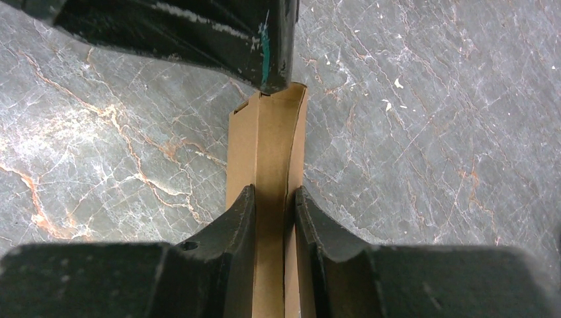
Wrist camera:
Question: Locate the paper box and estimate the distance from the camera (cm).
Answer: (x=268, y=146), 14.3 cm

